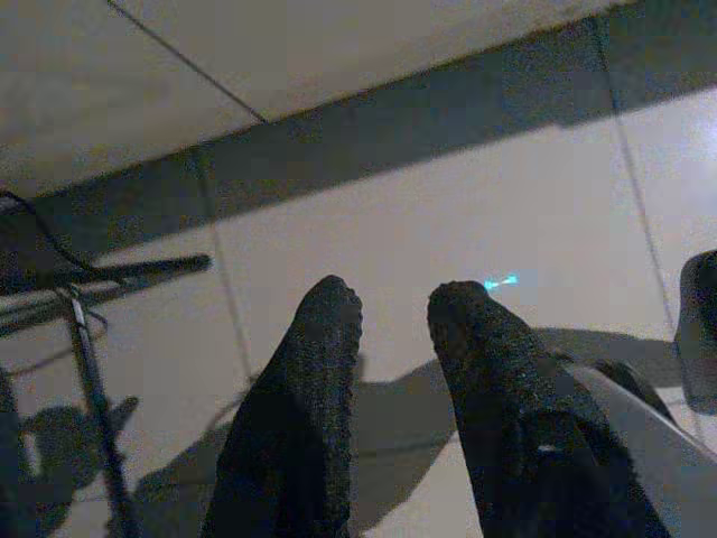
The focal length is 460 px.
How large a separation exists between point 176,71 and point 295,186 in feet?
0.808

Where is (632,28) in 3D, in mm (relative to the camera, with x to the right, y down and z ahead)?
(341, -304, 568)

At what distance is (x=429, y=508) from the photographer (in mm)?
624

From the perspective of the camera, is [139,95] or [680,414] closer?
[139,95]

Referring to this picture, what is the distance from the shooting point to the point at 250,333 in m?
0.671

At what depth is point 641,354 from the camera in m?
0.578

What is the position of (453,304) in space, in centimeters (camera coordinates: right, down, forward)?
(1.8, 0.7, 8.8)

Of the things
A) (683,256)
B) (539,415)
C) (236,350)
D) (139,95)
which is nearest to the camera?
(539,415)

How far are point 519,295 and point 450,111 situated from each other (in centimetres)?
26.0

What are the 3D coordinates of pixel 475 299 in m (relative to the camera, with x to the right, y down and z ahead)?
(0.022, 0.006, 0.086)

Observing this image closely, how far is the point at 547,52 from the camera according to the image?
58.4cm

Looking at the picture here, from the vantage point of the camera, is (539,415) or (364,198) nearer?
(539,415)

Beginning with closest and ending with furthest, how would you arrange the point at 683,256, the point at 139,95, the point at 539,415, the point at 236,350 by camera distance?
1. the point at 539,415
2. the point at 139,95
3. the point at 683,256
4. the point at 236,350

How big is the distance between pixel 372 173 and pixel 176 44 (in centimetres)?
30.4

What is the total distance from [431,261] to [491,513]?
1.829 ft

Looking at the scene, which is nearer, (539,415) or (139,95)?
(539,415)

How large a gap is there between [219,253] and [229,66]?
0.301 m

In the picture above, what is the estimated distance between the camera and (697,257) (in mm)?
566

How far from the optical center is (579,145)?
58.4cm

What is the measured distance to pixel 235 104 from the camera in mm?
533

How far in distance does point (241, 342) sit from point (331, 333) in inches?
24.68

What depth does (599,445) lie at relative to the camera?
0.198 feet

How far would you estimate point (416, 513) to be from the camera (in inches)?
24.70
